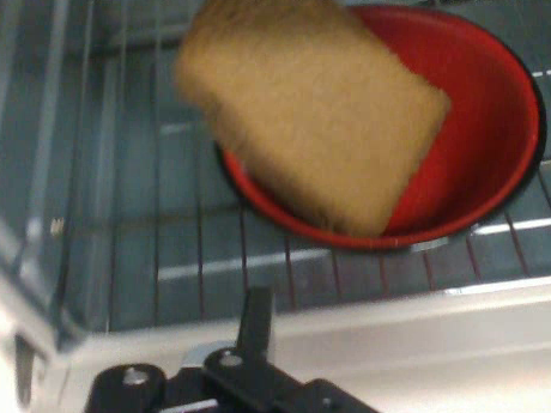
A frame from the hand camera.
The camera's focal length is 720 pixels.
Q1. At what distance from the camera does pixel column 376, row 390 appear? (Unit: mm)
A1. 377 millimetres.

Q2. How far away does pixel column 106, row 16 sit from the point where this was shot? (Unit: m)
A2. 0.580 metres.

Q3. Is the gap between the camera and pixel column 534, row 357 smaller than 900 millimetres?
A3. Yes.

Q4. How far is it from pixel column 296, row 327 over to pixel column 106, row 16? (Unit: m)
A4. 0.318 metres.

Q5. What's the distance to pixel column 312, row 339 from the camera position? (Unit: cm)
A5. 39.7 centimetres.

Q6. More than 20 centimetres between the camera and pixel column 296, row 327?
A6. Yes.

